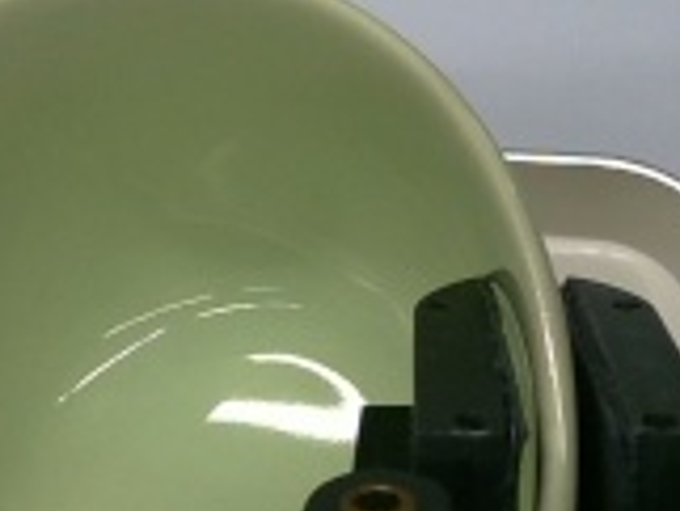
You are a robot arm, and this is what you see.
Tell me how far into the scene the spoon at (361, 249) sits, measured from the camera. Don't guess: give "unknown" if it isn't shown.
unknown
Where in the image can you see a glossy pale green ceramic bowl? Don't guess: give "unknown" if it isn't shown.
(82, 407)
